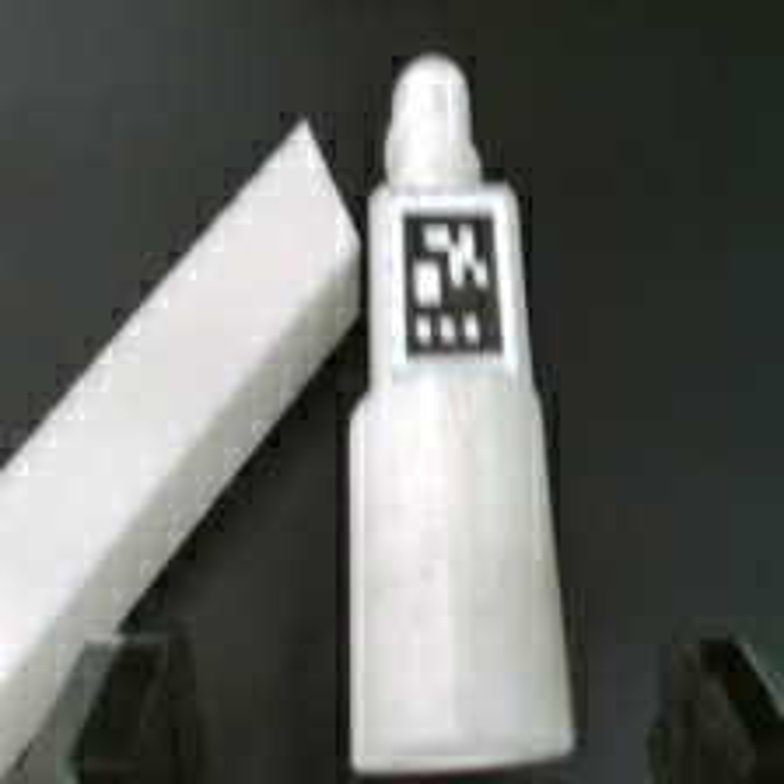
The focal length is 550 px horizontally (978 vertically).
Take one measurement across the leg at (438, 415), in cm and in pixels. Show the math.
Physical size ≈ 3.9 cm
Opposite edges: (351, 417), (540, 414)
Apparent size = √((540 - 351)² + (417 - 414)²) = 189 px
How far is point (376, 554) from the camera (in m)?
0.105
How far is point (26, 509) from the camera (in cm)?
10.8
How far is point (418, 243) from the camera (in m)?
0.116
